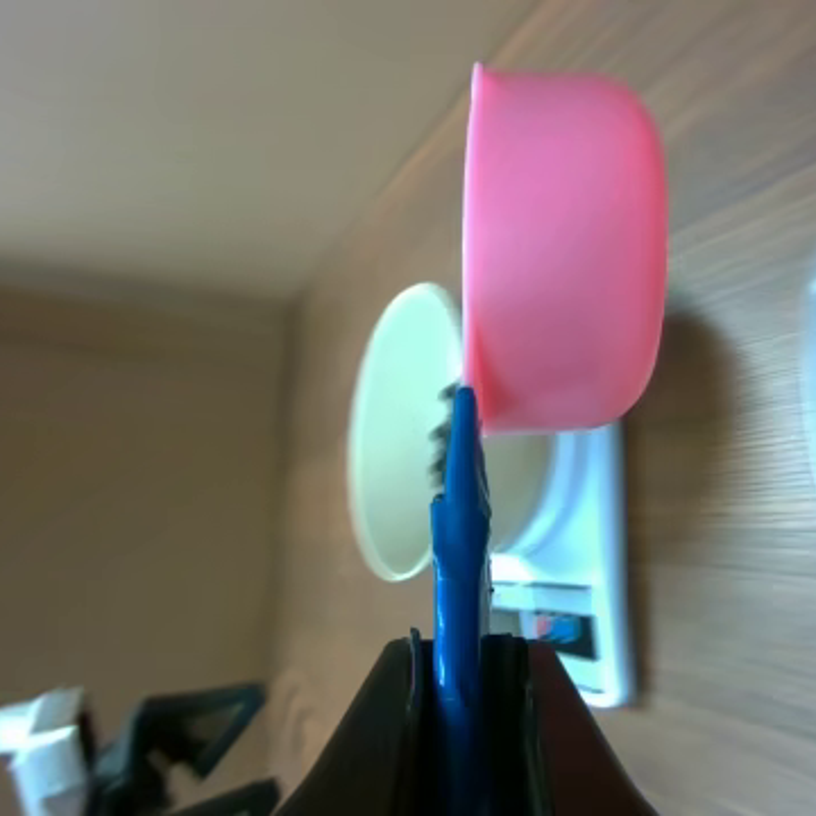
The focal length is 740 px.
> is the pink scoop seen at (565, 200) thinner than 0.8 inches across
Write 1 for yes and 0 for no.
0
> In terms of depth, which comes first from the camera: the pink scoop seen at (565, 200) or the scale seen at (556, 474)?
the pink scoop
